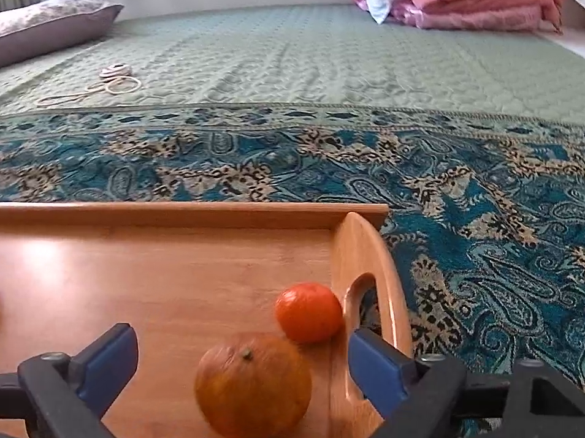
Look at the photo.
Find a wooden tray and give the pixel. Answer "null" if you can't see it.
(176, 213)
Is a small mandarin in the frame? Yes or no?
yes
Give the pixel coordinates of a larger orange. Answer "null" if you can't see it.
(253, 388)
